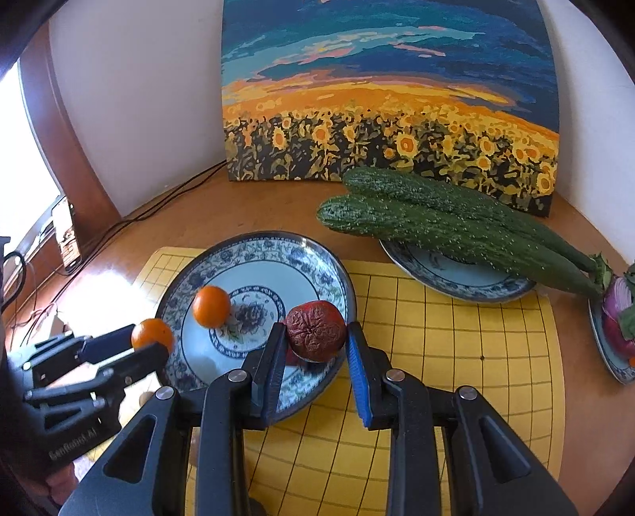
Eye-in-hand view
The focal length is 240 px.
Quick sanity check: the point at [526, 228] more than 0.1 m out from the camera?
Yes

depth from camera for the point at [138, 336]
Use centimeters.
12.9

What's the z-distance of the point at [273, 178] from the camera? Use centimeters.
33.9

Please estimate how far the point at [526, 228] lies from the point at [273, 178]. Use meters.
0.321

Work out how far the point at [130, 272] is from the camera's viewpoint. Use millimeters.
268

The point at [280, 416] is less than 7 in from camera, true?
Yes

